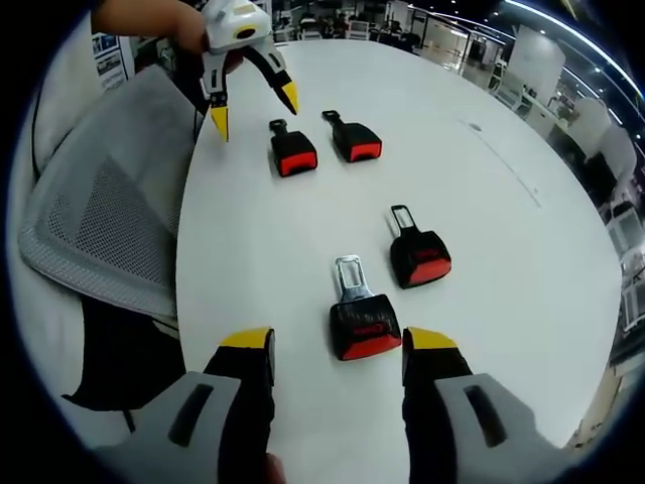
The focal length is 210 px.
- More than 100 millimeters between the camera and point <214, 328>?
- yes
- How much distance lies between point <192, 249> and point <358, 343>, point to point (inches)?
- I get 7.5 inches.
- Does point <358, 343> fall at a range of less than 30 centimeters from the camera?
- yes
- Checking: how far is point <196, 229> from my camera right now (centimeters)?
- The depth is 21.5 centimeters.
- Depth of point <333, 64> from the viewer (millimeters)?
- Its depth is about 594 millimeters.
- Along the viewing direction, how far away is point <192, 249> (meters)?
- Roughly 0.201 meters from the viewpoint.
